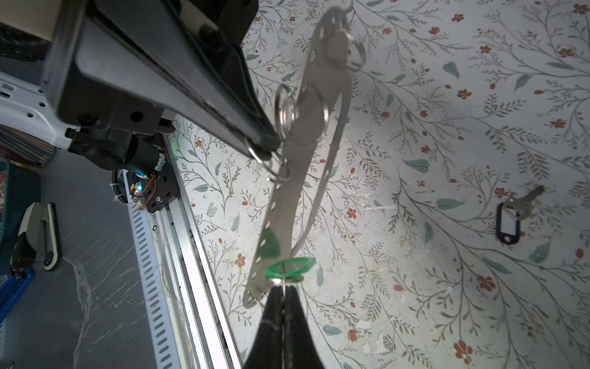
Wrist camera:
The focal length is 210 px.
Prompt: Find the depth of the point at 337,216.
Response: Somewhere near 30.8 cm.

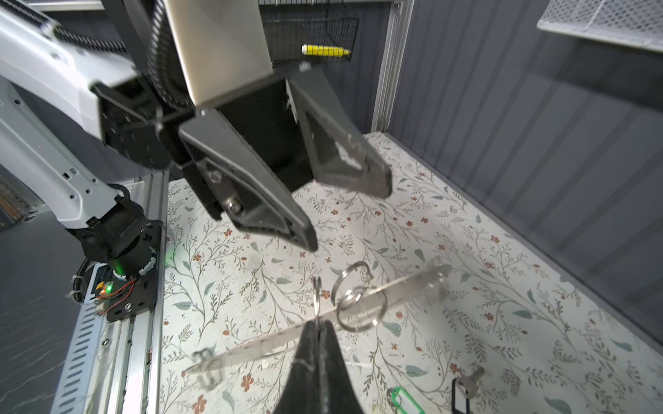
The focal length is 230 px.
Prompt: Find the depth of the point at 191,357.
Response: Somewhere near 35.4 cm.

